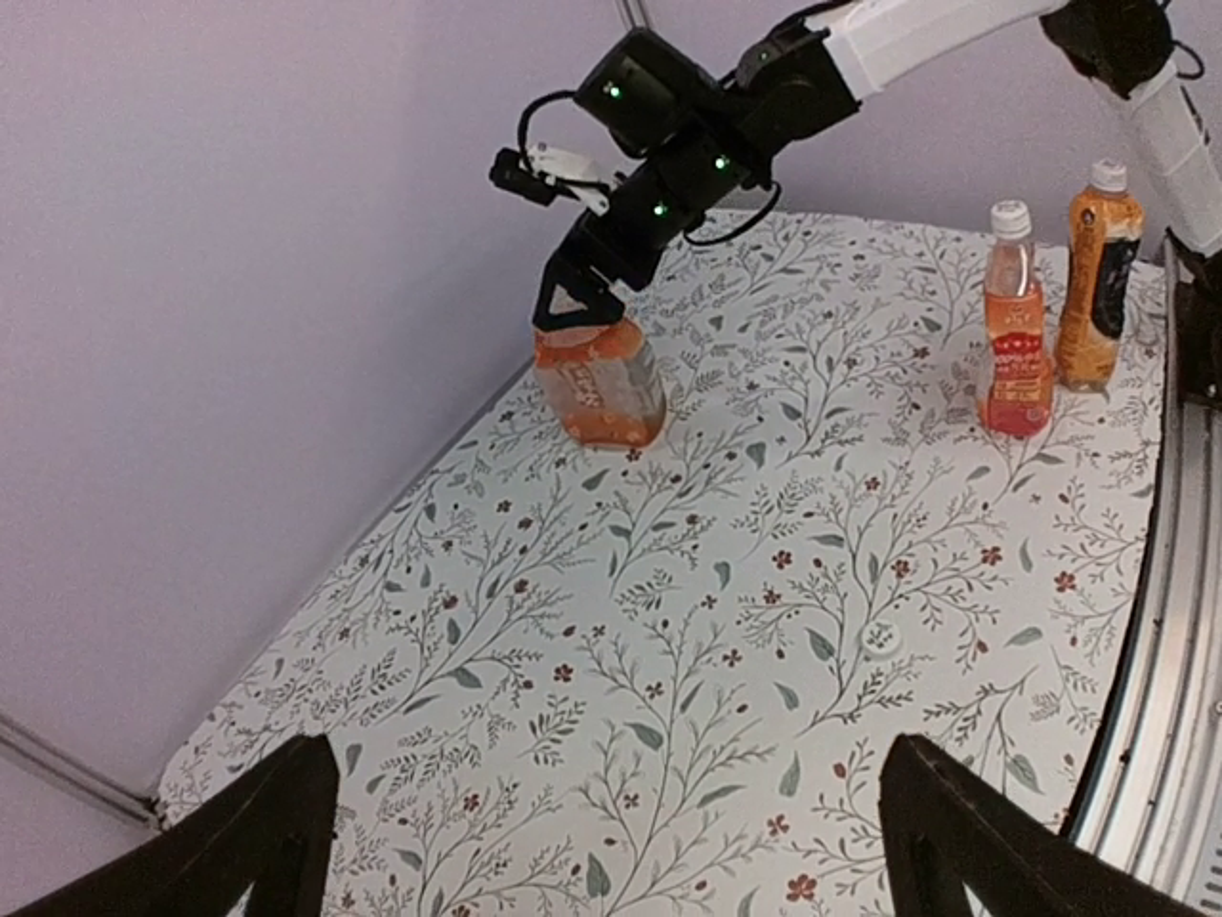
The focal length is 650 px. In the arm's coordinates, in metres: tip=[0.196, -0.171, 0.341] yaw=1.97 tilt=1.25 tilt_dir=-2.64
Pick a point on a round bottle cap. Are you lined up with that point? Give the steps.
Round bottle cap: at (881, 639)
Where the gripper would land if lowered straight down: (780, 911)
Gap right in the image: about 0.095 m
Gap up in the image: about 0.177 m
Image right, in the arm's axes = (cos(yaw), sin(yaw)) = (cos(1.97), sin(1.97)) = (-0.389, 0.921)
Image up, in the arm's axes = (-sin(yaw), cos(yaw)) = (-0.921, -0.389)
Move = gap right * image right + gap up * image up = 0.095 * (-0.389, 0.921) + 0.177 * (-0.921, -0.389) = (-0.200, 0.019) m
Goal = tip + move = (0.196, -0.171) + (-0.200, 0.019) = (-0.004, -0.152) m
Distance to move = sqrt((-0.200)^2 + 0.019^2) = 0.201 m
Lined up (within 0.02 m)? 0.201 >= 0.02, so no
